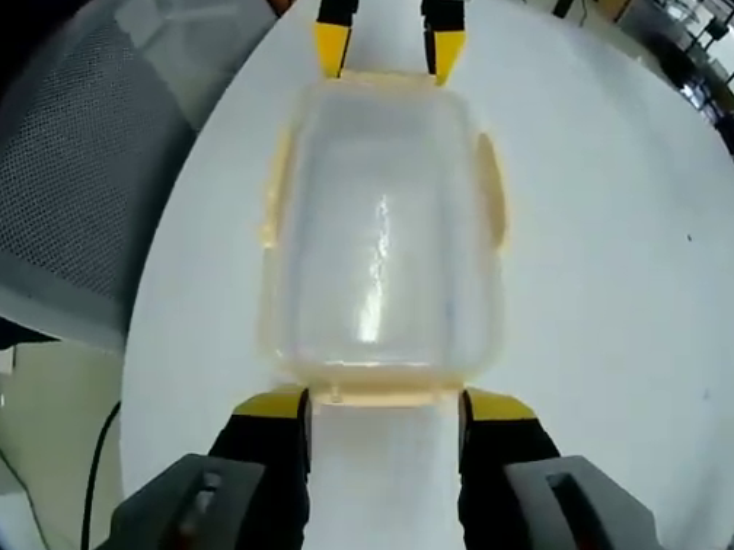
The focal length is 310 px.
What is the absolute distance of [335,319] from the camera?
0.19 metres

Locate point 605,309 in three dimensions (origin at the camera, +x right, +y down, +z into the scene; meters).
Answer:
(0.203, 0.033, 0.206)

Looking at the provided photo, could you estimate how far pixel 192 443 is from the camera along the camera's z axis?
16.6cm

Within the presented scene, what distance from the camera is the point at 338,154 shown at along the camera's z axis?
22.2 cm

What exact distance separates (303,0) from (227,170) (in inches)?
12.99

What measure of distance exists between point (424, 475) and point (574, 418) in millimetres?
124

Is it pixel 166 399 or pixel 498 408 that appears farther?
pixel 166 399

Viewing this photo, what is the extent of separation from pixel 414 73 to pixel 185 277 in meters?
0.28

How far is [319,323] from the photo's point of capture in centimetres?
19.0

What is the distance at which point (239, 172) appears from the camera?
0.22 m

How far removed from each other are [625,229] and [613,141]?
133mm

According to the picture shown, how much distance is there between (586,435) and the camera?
0.18 meters

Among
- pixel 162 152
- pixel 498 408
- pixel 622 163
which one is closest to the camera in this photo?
pixel 498 408

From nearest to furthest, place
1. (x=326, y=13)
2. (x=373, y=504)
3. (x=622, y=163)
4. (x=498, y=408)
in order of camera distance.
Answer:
(x=498, y=408) → (x=326, y=13) → (x=373, y=504) → (x=622, y=163)

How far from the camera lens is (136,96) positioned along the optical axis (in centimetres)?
18.4

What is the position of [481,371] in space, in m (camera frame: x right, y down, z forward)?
(0.076, 0.066, 0.190)

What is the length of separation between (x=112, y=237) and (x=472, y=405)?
27.1 cm

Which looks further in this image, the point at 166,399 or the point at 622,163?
the point at 622,163

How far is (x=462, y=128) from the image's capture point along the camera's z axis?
24.2cm

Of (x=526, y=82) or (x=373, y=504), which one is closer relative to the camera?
(x=373, y=504)

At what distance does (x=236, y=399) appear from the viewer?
0.18m

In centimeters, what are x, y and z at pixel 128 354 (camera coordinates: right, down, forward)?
(-18.1, 6.3, 17.8)

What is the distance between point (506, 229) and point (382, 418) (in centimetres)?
16.3
